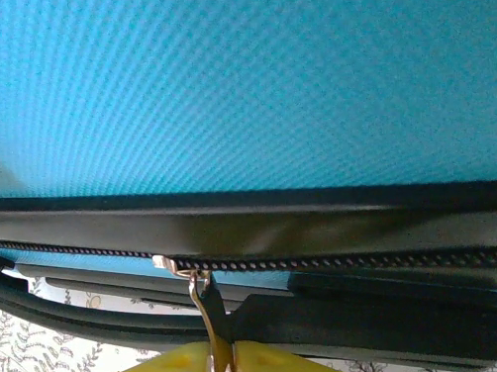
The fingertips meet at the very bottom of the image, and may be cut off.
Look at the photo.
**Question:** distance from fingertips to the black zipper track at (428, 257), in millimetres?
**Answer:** 52

